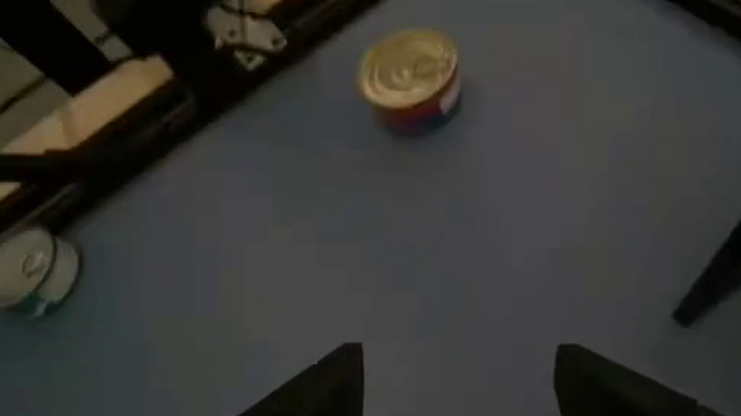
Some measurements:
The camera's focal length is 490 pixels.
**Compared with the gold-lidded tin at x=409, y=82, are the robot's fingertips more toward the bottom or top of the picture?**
bottom

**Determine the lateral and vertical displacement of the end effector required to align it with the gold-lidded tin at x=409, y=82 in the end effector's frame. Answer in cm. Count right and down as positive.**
-1.9, -6.2

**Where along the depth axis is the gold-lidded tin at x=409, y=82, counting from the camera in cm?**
40.5

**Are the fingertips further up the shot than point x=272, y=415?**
yes

